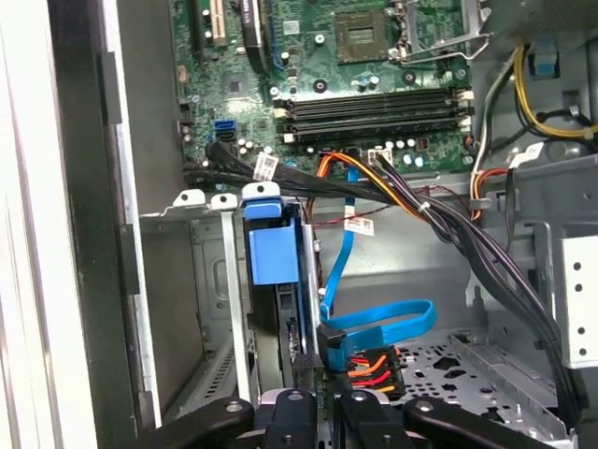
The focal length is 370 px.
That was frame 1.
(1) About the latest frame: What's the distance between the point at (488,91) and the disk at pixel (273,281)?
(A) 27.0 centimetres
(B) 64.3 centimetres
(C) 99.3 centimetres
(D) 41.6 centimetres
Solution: A
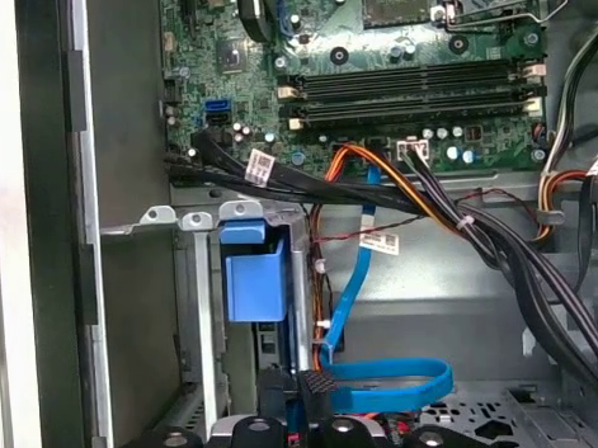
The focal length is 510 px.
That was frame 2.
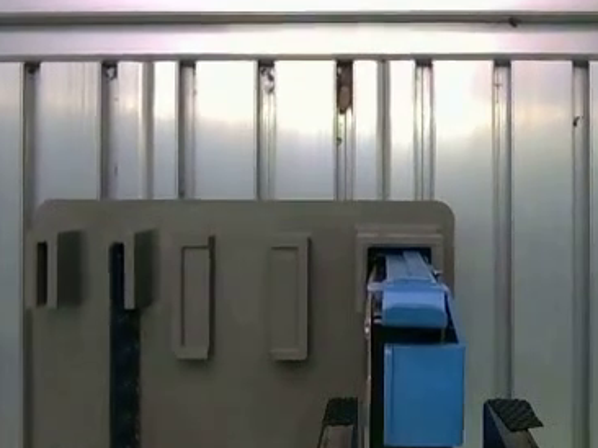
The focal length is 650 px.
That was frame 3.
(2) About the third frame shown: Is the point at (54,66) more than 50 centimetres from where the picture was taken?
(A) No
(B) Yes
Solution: A
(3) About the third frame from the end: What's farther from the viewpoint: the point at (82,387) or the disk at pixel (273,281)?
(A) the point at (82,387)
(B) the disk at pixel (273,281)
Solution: A
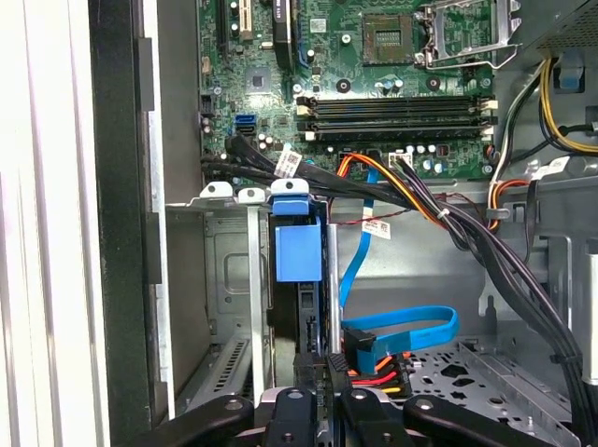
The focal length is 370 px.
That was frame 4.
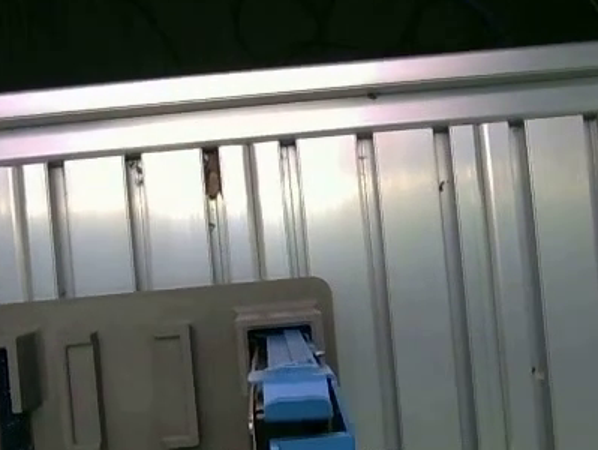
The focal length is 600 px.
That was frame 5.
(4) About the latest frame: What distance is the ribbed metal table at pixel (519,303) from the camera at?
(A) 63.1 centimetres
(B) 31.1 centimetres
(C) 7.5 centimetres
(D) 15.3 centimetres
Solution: B
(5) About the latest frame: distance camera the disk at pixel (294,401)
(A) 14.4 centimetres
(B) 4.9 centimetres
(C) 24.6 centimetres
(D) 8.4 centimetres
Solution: A
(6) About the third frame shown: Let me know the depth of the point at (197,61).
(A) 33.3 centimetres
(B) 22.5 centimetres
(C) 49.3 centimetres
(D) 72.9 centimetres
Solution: A
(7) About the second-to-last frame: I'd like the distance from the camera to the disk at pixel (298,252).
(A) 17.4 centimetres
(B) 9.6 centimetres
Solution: A
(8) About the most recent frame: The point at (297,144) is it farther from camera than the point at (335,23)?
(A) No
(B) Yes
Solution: A
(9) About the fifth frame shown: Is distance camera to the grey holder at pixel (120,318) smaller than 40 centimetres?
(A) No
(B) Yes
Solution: B
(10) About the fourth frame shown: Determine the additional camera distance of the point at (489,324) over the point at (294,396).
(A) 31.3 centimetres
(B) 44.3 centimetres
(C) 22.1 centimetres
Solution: C
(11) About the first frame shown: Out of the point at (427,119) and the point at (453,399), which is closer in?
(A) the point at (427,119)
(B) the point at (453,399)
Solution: B
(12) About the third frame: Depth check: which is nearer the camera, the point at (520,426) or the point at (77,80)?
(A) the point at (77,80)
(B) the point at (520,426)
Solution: B
